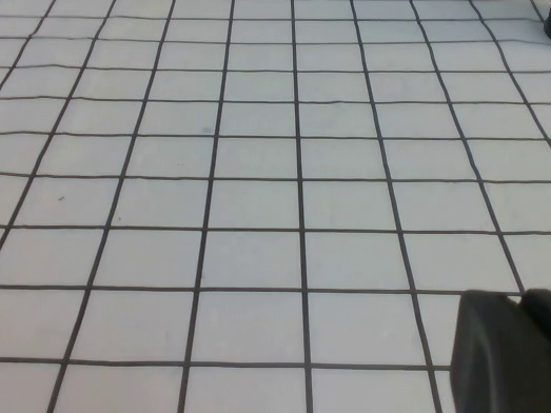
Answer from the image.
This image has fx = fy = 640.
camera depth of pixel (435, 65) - 44.6 centimetres.
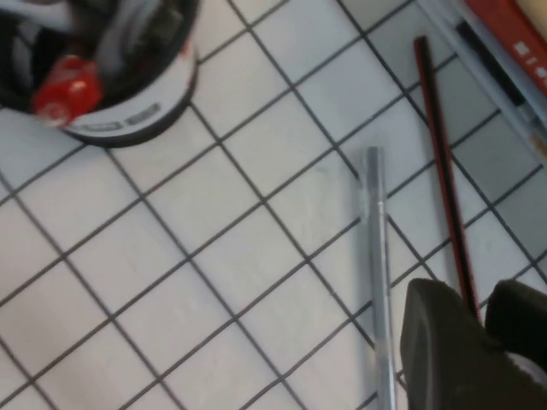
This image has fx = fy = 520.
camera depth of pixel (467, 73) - 28.4 centimetres.
